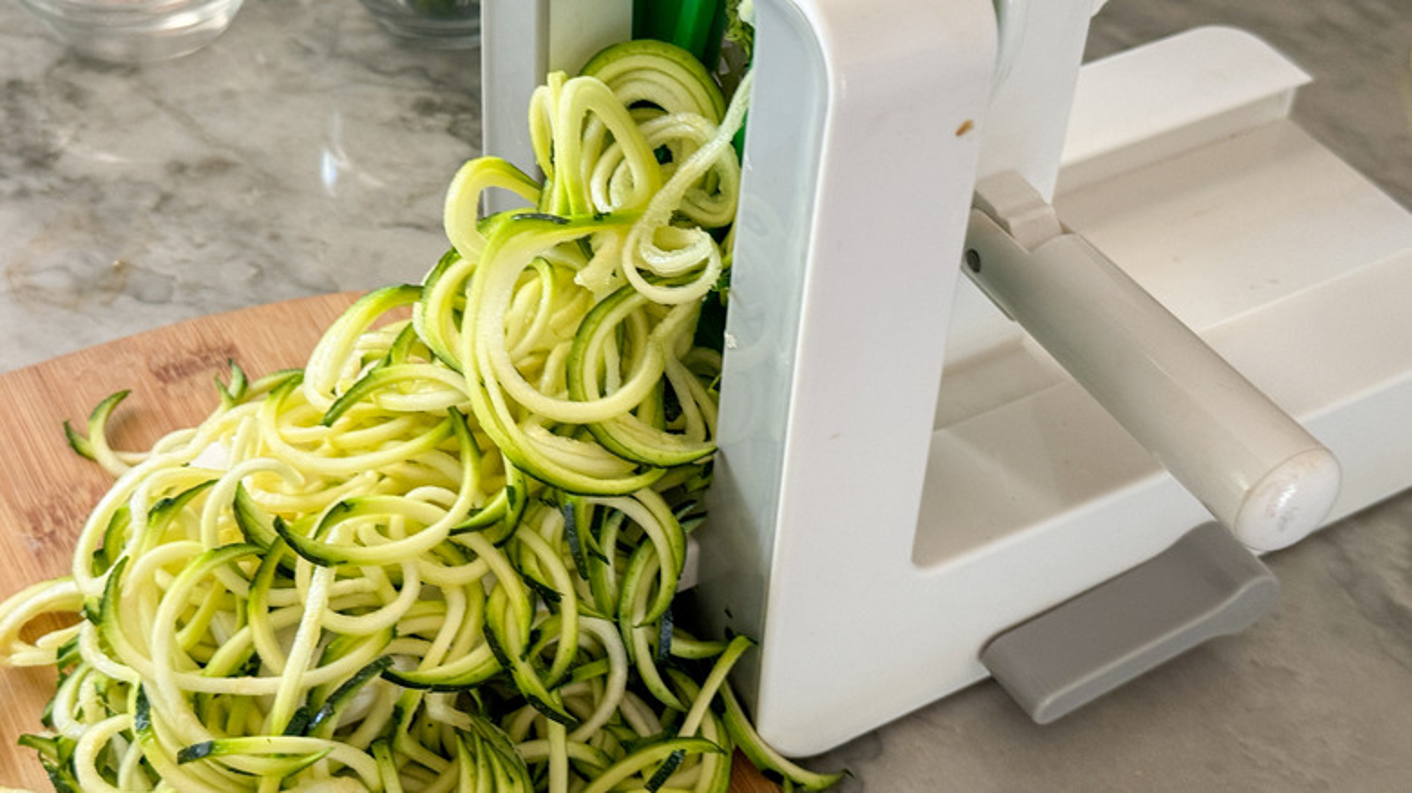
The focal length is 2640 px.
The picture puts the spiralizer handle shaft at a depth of 510 millimetres.
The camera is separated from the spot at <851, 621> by 580 millimetres.
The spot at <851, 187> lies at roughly 493 millimetres from the camera.
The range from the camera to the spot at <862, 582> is 571 millimetres.
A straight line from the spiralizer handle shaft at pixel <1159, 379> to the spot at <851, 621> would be 103 millimetres long.
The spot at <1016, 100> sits 571 millimetres from the camera.
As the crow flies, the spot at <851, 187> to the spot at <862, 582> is 111 millimetres.
